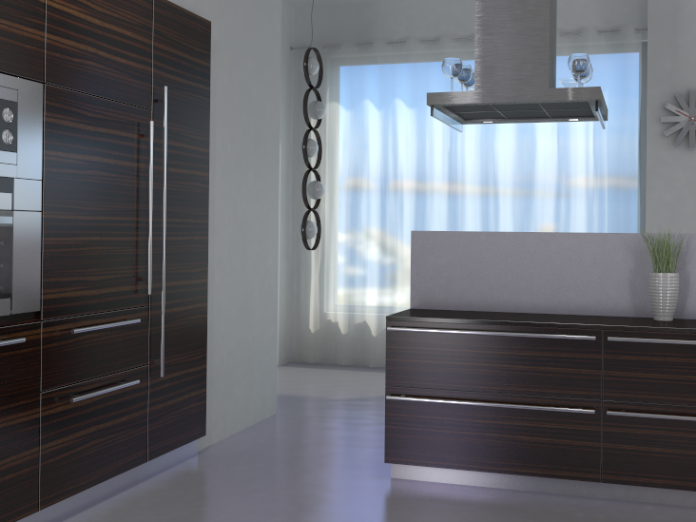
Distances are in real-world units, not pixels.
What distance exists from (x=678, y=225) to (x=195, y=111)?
431cm

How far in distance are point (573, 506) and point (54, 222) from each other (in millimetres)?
2694

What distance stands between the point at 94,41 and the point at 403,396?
89.4 inches

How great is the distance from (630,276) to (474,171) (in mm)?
3347

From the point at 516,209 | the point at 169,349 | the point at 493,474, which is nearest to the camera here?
the point at 493,474

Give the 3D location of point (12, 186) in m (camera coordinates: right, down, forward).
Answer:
(-1.34, -0.30, 3.46)

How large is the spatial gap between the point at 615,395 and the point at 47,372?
2.58 m

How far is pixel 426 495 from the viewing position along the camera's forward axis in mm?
4163

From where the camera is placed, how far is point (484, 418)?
4.23m

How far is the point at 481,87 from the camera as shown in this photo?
4.72 metres

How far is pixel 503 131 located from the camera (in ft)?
24.8

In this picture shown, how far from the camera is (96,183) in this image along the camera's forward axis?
3956mm

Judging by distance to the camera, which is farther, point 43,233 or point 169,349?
point 169,349

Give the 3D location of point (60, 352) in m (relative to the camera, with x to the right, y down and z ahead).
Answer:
(-1.24, 0.39, 3.76)

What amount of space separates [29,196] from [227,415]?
2.26 metres

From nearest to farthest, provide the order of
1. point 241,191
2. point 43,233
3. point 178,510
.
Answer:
point 43,233 < point 178,510 < point 241,191

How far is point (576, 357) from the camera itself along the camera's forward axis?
407 cm

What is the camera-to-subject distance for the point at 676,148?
6.97 m

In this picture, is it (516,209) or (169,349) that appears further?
(516,209)

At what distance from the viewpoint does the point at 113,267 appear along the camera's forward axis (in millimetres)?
4101

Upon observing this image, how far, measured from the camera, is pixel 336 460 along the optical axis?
4808 millimetres

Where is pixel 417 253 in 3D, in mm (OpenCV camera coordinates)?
(401, -44, 4811)

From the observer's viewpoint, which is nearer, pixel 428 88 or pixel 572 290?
pixel 572 290
